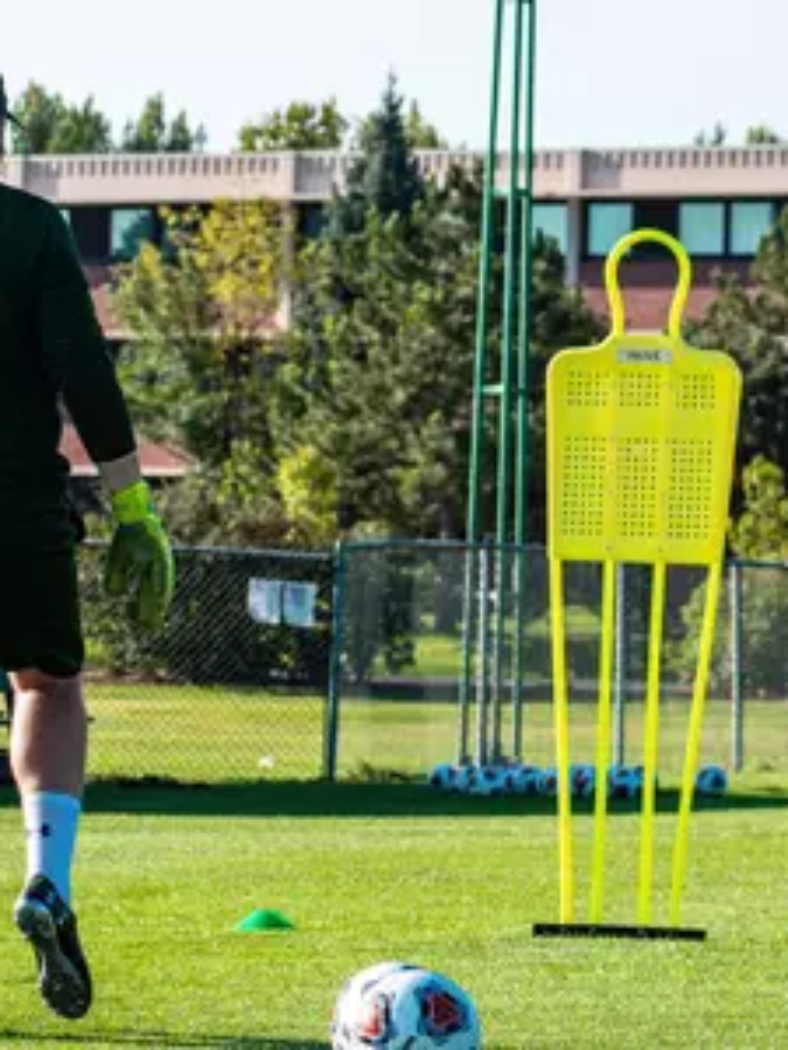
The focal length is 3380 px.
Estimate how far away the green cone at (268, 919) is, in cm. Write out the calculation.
Edge pixels: (235, 926), (294, 924)
Actual size ≈ 19.6 cm
Size in the image = √((294 - 235)² + (926 - 924)²) = 59 px
Distance = focal length · actual size / size in the image = 3380 · 19.6 / 59 = 1122.8 cm
